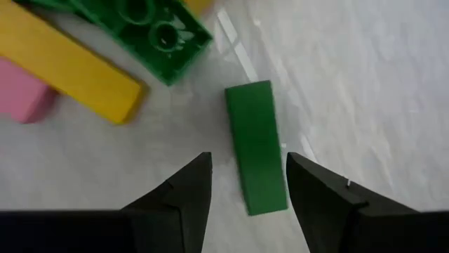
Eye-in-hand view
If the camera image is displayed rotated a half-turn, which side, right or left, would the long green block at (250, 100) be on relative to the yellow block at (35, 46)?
left
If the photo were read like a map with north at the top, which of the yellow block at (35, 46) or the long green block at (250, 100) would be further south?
the long green block
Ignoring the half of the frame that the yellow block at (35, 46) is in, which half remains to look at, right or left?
right
